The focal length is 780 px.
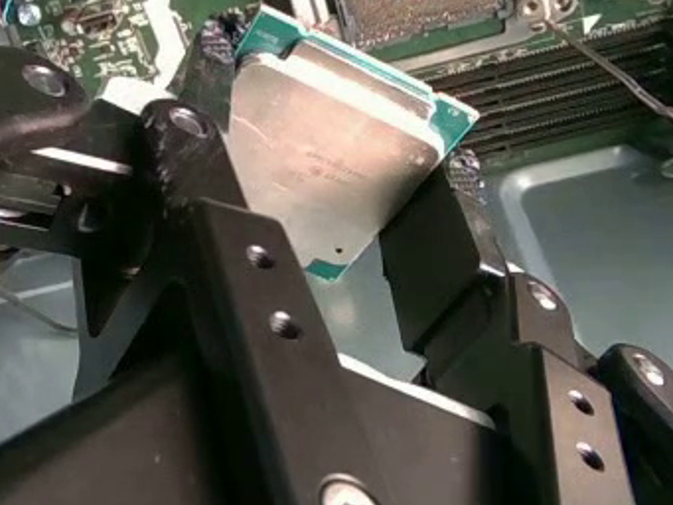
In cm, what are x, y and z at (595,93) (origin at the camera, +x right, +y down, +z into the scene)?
(9.6, -6.0, 29.4)

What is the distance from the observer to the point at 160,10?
10.44 inches

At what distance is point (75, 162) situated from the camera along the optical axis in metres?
0.104

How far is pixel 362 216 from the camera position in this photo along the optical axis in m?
0.157

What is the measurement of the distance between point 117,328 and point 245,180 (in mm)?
54

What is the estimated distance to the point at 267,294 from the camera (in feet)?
0.276

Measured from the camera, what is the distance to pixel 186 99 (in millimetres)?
122

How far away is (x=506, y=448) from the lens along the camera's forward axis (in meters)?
0.095

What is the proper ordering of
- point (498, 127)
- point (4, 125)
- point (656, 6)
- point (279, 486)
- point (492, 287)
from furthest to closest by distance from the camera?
1. point (498, 127)
2. point (656, 6)
3. point (492, 287)
4. point (4, 125)
5. point (279, 486)

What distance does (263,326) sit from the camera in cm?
7.9

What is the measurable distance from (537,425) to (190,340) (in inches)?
1.61

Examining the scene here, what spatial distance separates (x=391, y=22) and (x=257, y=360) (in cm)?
21.7

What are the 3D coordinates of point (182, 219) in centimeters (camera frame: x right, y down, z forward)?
(-1.9, -0.4, 9.4)

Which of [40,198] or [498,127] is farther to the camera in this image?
[498,127]

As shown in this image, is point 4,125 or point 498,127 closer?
point 4,125

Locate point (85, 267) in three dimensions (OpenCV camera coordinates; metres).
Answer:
(-0.037, 0.002, 0.114)

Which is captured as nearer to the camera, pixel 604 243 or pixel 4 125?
pixel 4 125

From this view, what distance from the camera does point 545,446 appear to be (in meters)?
0.089

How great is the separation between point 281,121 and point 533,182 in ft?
0.627

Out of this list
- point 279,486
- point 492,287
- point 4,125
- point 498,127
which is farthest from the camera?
point 498,127

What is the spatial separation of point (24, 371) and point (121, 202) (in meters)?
0.208

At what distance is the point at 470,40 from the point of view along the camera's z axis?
278 millimetres

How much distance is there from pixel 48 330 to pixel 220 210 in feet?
0.788
